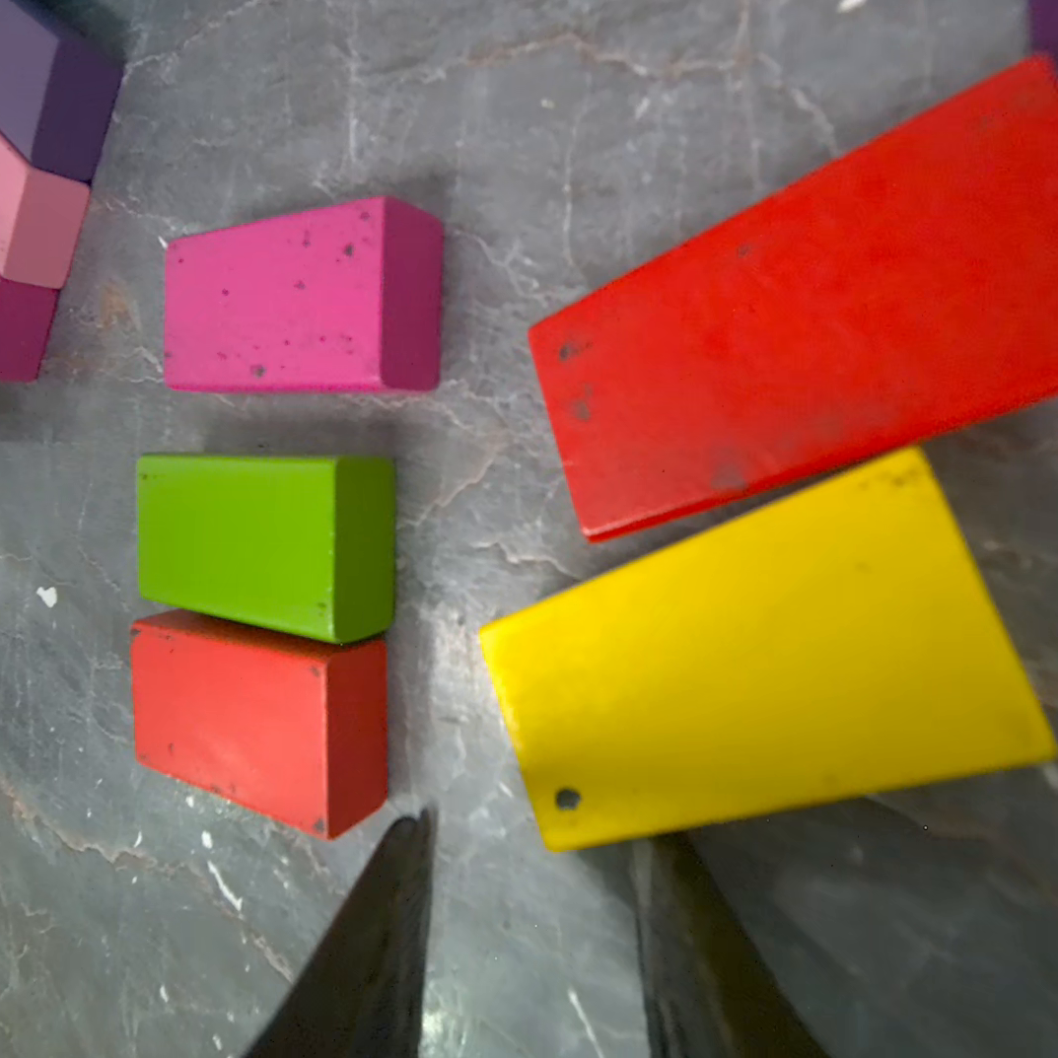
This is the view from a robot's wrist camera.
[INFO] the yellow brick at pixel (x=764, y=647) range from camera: 2.9 inches
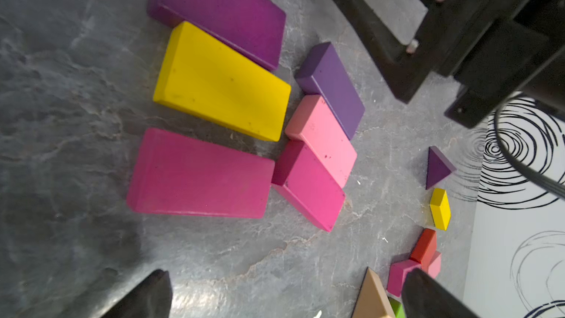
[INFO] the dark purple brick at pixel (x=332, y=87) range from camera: 6.3 inches
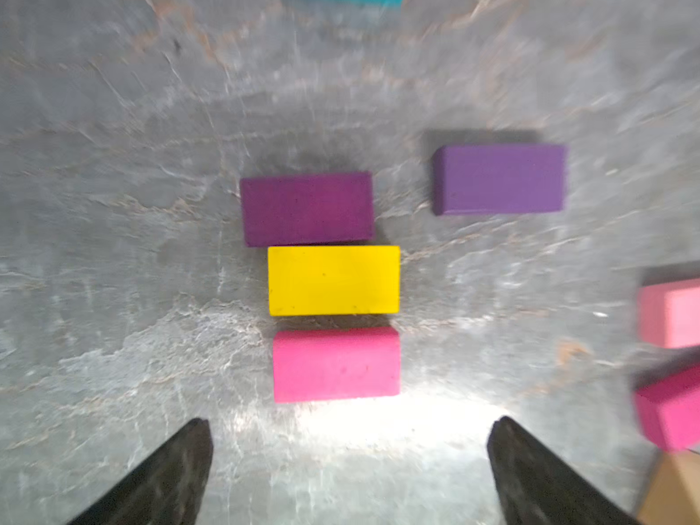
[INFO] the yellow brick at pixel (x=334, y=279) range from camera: 5.3 inches
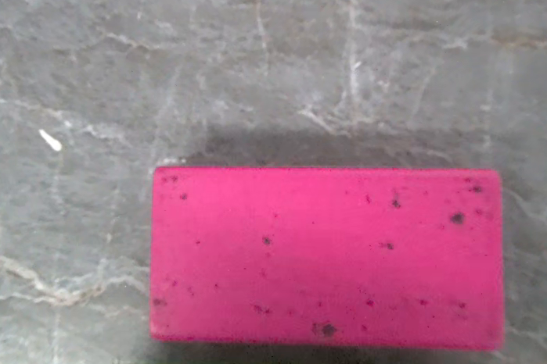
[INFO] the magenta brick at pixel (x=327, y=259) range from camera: 3.6 inches
